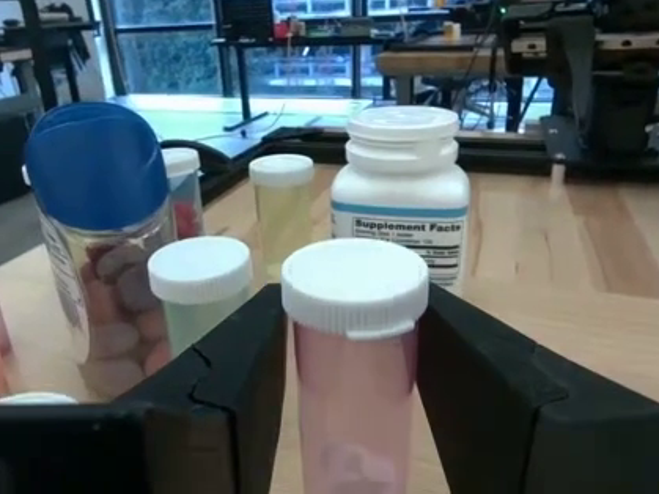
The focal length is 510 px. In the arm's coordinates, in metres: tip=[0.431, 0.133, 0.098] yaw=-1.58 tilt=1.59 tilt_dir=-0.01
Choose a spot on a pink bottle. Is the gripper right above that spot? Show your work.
Pink bottle: at (351, 353)
Going straight down, the gripper lands at: (344, 304)
Offset right in the picture ≈ -0.001 m
Offset up in the picture ≈ -0.023 m
Picture right, in the arm's axes = (cos(yaw), sin(yaw)) = (cos(-1.58), sin(-1.58)) = (-0.009, -1.000)
Picture up, in the arm's axes = (-sin(yaw), cos(yaw)) = (1.000, -0.009)
Move = offset right × picture right + offset up × picture up = -0.001 × (-0.009, -1.000) + (-0.023) × (1.000, -0.009) = (-0.023, 0.001) m
New position = tip + move = (0.431, 0.133) + (-0.023, 0.001) = (0.408, 0.134) m
Distance to move = √((-0.023)² + 0.001²) = 0.023 m
Lined up (within 0.02 m)? 0.023 ≥ 0.02, so no
